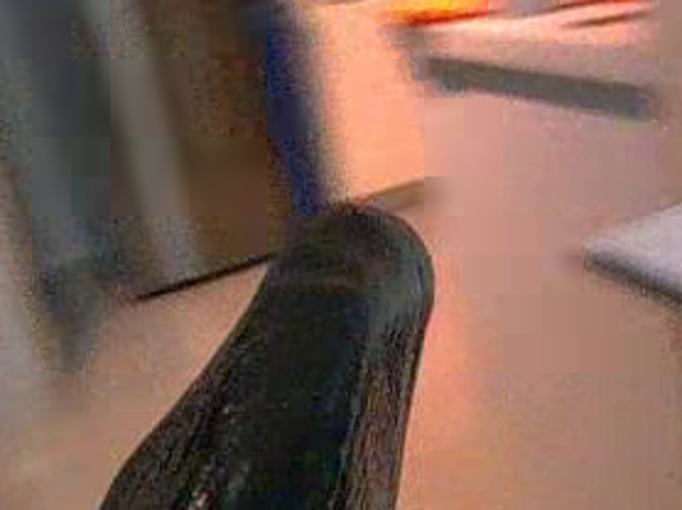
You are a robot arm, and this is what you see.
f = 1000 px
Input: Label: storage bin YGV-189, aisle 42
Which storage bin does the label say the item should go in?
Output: YGV-189
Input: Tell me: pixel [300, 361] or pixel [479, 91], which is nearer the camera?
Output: Pixel [300, 361] sits closer.
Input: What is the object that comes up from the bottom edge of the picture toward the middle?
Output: A dark gripper finger with a rounded tip
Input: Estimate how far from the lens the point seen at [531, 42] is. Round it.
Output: Somewhere near 0.92 m.
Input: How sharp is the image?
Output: It is blurry and grainy, with visible compression blocks.
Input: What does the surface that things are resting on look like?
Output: It is a plain, smooth surface with a pinkish-orange tint.
